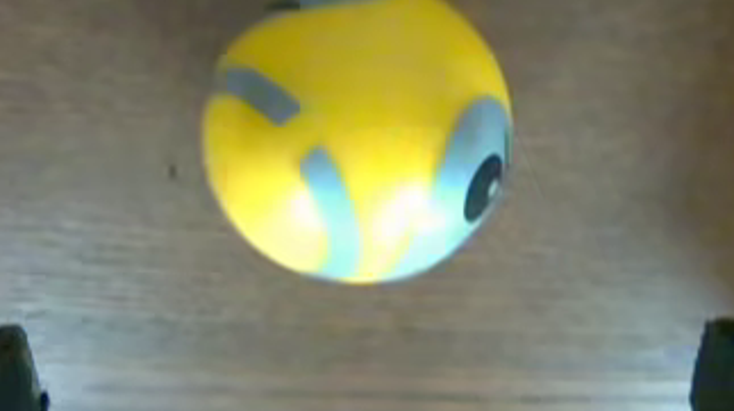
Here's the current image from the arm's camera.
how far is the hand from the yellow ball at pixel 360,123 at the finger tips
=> 3.8 centimeters in a straight line.
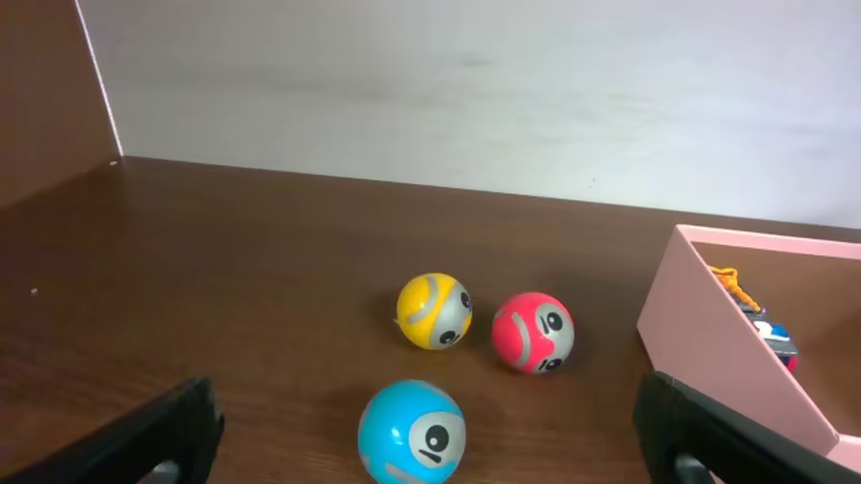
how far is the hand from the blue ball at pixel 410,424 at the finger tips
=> 13.9 centimeters in a straight line.
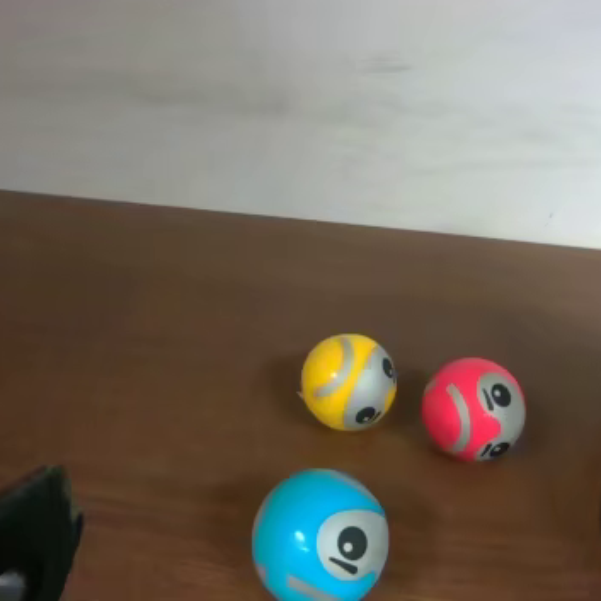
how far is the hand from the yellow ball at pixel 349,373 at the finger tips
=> 22.6 centimeters in a straight line.
